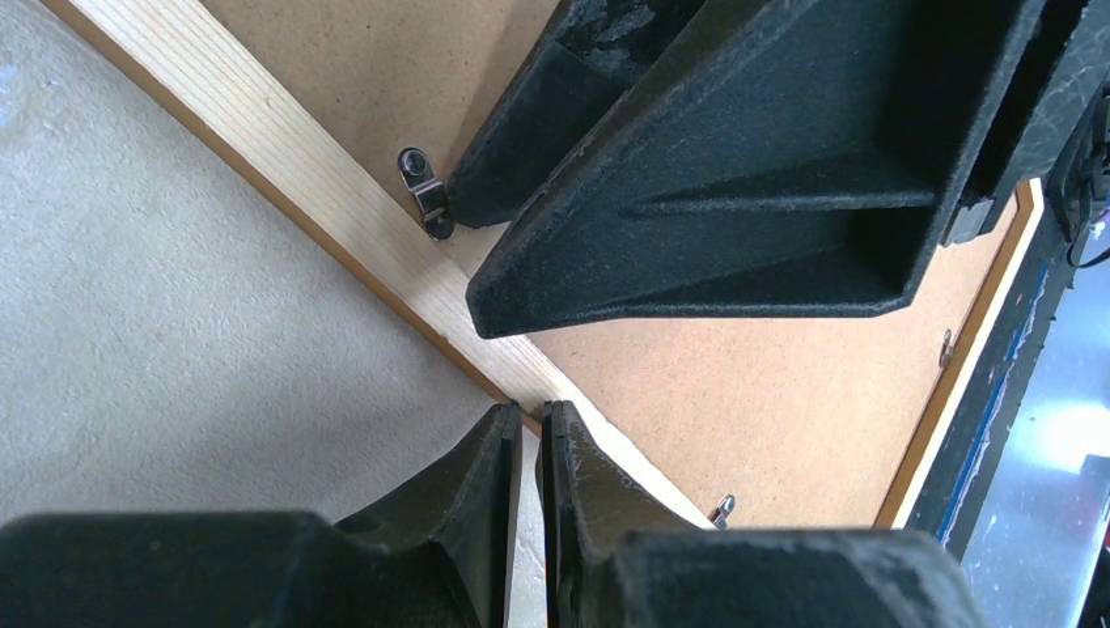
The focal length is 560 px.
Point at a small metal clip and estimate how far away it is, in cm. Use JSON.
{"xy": [426, 186], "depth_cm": 13.2}
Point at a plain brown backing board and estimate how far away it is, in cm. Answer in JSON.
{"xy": [765, 406], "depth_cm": 22.6}
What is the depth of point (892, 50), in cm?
8.0
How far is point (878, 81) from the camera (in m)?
0.08
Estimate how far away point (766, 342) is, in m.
0.22
